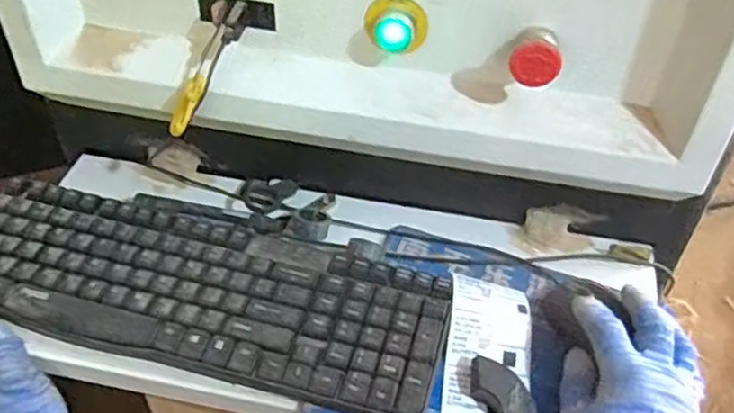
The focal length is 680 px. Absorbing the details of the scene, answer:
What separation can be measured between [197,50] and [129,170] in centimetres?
19.1

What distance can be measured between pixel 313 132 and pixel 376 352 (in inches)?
7.19

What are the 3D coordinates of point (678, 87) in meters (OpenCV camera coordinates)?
(0.226, -0.085, 0.492)

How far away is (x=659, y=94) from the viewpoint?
499mm

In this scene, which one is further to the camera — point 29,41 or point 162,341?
point 29,41

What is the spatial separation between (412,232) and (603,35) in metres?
0.231

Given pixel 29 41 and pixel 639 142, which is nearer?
pixel 639 142

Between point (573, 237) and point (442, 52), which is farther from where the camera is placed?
point (573, 237)

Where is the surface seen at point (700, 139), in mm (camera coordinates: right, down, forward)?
(237, -47, 480)

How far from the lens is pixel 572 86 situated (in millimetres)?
504

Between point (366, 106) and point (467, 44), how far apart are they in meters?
0.089

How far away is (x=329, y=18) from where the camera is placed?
1.682 ft

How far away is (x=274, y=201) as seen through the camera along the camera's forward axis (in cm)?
61.3

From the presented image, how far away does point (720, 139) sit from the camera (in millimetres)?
473

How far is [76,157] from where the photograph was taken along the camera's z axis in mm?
677

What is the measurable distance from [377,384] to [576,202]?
0.817 ft

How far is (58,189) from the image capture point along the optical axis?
1.962 ft

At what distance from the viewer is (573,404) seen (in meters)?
0.461

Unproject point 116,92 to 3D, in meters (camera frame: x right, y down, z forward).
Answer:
(-0.208, -0.094, 0.573)

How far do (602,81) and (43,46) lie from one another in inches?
17.26

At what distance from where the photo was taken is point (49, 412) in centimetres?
51.0
